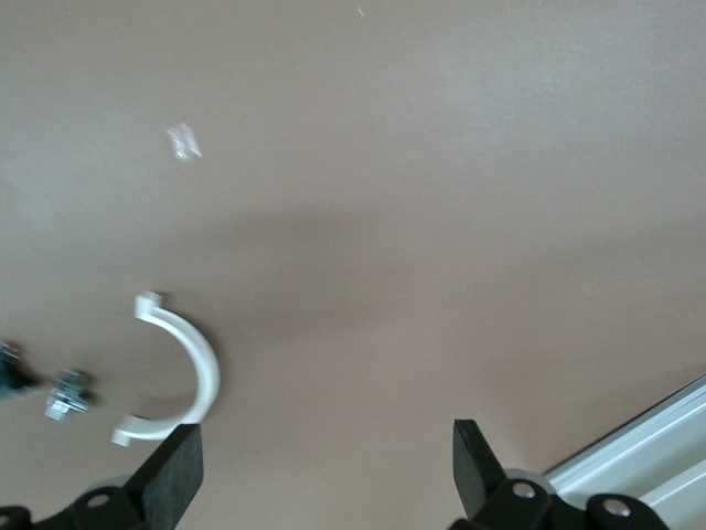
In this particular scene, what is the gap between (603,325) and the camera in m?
0.466

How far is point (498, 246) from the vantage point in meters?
0.448

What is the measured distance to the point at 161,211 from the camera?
17.77 inches

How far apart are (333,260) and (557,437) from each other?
13.39 inches

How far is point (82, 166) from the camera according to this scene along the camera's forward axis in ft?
1.449

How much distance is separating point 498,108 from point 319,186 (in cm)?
19.1

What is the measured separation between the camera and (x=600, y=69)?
0.399 metres

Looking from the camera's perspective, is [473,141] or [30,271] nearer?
[473,141]

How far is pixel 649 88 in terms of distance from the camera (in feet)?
1.320

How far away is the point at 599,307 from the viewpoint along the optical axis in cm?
46.1

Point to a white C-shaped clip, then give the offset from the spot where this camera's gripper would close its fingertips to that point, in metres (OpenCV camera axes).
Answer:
[207, 374], offset (-0.159, 0.057, 0.321)

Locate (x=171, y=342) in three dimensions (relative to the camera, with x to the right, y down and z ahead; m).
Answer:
(-0.213, 0.084, 0.491)

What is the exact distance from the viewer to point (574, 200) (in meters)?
0.432

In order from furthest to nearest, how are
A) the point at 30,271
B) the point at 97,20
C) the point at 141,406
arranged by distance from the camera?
1. the point at 141,406
2. the point at 30,271
3. the point at 97,20

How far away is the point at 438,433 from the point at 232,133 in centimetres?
40.8

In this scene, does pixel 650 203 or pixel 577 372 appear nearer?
pixel 650 203

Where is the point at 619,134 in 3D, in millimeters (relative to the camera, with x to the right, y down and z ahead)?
(257, -132, 414)

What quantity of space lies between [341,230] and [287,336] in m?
0.136
